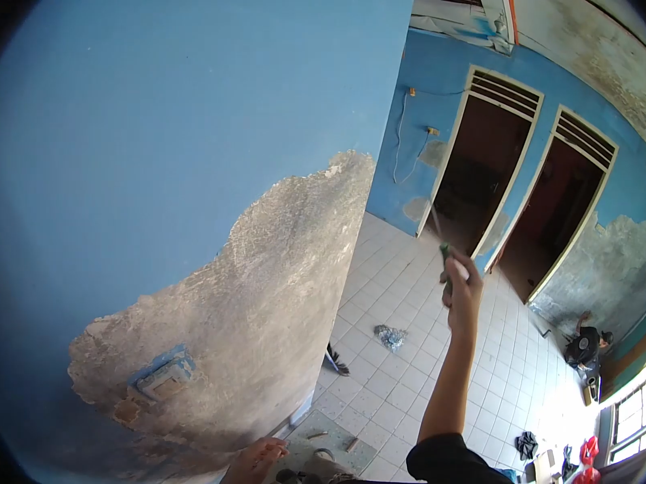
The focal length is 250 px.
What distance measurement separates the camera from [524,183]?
6.650 ft

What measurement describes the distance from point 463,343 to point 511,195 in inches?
111.07

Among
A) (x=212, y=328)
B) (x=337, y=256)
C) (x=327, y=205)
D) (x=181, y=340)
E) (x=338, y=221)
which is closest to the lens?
(x=181, y=340)

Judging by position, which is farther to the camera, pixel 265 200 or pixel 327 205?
pixel 327 205

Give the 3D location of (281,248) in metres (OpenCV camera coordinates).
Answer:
(-0.064, 0.010, 0.382)

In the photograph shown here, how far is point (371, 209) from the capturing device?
347.3cm

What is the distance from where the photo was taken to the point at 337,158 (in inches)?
14.92

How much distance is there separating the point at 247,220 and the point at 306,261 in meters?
0.19

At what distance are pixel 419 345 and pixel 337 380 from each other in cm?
80.7

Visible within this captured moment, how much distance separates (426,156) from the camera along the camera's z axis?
274.7 cm

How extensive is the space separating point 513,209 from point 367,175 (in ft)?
8.95

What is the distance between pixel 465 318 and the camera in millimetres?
309

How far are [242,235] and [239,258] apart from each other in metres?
0.04

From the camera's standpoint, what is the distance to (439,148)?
2673mm

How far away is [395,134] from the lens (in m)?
2.88

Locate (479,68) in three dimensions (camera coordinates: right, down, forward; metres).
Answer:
(1.703, -1.953, 1.850)

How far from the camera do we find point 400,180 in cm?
298.6

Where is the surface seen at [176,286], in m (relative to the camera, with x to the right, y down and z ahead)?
(-0.169, 0.050, 0.249)

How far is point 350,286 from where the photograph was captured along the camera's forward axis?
8.100 ft

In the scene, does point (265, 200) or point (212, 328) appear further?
point (212, 328)

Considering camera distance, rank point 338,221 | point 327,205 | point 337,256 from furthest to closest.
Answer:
1. point 337,256
2. point 338,221
3. point 327,205

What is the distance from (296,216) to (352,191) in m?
0.14

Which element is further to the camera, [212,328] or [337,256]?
[337,256]
